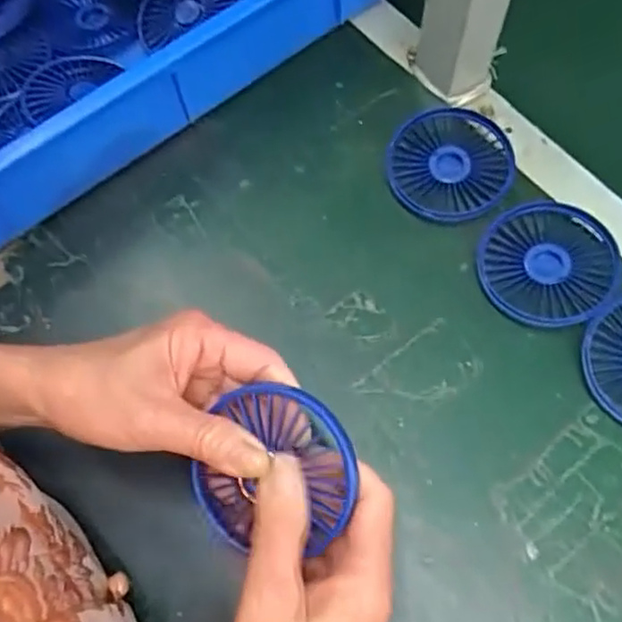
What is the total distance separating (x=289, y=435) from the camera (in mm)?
319

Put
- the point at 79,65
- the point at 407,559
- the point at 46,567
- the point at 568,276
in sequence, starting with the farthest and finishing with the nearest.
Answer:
the point at 79,65 → the point at 568,276 → the point at 407,559 → the point at 46,567

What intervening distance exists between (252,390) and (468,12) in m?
0.289

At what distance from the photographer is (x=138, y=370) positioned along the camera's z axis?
311mm

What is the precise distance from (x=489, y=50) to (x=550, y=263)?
16.6cm

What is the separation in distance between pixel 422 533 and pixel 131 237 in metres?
0.282

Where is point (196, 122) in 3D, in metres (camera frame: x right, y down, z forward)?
(-0.089, -0.146, 0.500)

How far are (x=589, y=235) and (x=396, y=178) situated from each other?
13.7 cm

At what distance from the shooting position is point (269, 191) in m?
0.474

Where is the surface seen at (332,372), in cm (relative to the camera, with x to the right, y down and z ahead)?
(1.4, 4.0, 41.7)

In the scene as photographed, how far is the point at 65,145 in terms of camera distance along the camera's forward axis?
43.0 cm

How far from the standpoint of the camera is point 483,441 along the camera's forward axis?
0.393 meters

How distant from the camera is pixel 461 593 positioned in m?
0.362

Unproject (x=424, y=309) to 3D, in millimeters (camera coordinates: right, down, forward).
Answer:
(75, -1, 428)

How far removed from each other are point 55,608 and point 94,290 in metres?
0.249

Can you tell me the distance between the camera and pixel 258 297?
0.442m

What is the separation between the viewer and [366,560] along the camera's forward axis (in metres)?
0.286

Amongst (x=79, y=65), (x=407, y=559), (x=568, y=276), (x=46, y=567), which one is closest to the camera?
(x=46, y=567)

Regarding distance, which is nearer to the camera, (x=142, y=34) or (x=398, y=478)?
(x=398, y=478)

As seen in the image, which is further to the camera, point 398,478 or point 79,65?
point 79,65

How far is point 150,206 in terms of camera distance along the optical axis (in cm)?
47.5

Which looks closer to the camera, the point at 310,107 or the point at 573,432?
the point at 573,432

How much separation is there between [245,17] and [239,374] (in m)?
0.264
